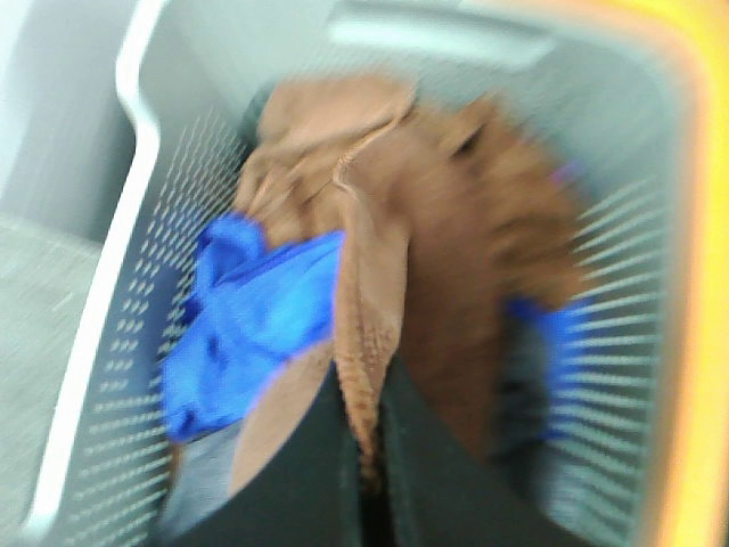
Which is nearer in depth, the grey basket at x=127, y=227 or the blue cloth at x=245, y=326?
grey basket
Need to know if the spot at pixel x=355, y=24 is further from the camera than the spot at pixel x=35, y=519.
Yep.
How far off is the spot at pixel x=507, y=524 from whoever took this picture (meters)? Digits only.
0.063
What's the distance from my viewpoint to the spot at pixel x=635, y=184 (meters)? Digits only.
0.298
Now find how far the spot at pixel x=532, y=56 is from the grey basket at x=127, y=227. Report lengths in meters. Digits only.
0.220
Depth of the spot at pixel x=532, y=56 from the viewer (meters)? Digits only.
0.290
